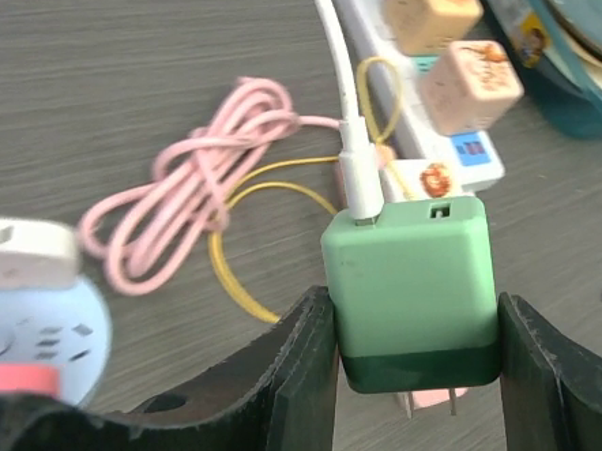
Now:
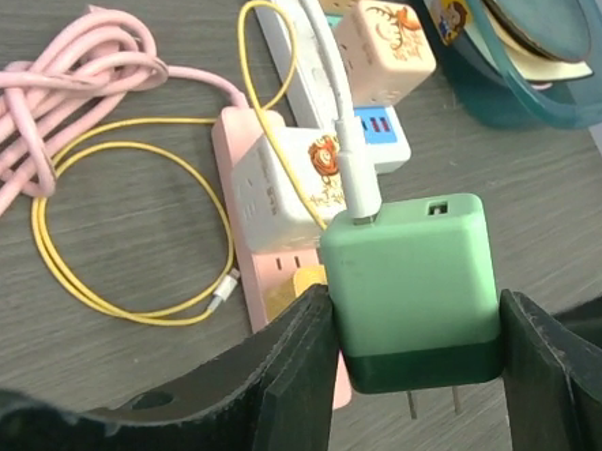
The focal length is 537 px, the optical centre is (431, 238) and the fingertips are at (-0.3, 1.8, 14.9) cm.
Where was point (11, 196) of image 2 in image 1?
[197, 233]
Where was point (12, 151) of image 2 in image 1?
[197, 198]
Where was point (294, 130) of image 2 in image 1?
[407, 161]
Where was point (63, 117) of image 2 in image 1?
[227, 167]
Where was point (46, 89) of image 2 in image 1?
[219, 147]
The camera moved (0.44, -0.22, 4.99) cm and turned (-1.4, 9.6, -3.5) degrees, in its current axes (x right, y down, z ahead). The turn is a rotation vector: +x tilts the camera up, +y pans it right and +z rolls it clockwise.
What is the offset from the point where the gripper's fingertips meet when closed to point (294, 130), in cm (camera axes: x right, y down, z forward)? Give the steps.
In image 1: (407, 161)
Lens distortion: small
With the camera's turn undone = (407, 161) rotated by (1.4, -9.6, 3.5) degrees = (320, 142)
Disparity in x = 320 - 294 = 26 px
Pixels from centre = 320 - 431 = -111 px
Depth = (focal length * move right - pixels from centre * move ahead) / disparity = (537 * 0.44 - (-111) * 4.99) / 26 = (236.28 - (-553.89)) / 26 = 790.17 / 26 = 30.4 cm
Right of the camera = (x - centre x) * depth / focal length = (294 - 431) * 30.4 / 537 = -7.8 cm
Down from the camera = (y - centre y) * depth / focal length = (130 - 238) * 30.4 / 537 = -6.1 cm
From the fingertips = (right, down, depth) - fingertips = (-7.8, -6.1, 30.4) - (-0.3, 1.8, 14.9) = (-7.5, -7.9, 15.5) cm
Would the fingertips close on that exact spot? no
